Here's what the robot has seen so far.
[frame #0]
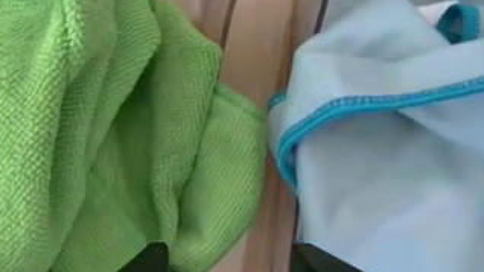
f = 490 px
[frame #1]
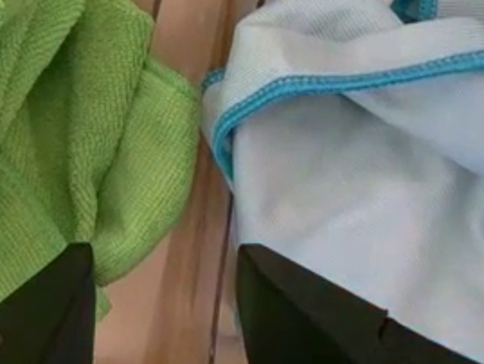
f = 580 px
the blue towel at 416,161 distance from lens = 22.0 cm
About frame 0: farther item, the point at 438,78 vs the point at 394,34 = the point at 394,34
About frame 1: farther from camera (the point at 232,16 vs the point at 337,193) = the point at 232,16
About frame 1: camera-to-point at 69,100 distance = 21.4 cm
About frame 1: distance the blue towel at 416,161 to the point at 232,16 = 13.6 cm
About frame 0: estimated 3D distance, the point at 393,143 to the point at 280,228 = 13.6 cm
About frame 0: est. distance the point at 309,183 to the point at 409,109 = 4.5 cm
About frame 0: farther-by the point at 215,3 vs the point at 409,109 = 10.4 cm
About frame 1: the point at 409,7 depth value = 26.0 cm
